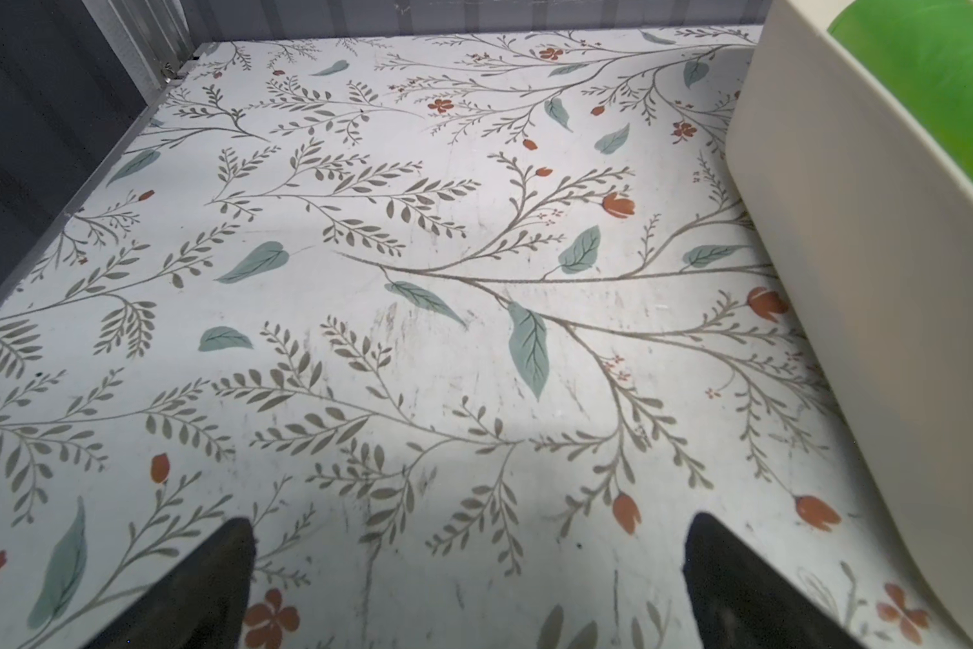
Measured at the fingertips, my distance to the cream-white bin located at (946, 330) is 12.1 cm.
The gripper is lined up with the green roll located at (946, 53) once it moves 15.0 cm to the right and 8.9 cm up.
In the gripper's forward direction, the gap from the tips to the green roll located at (946, 53) measures 9.0 cm.
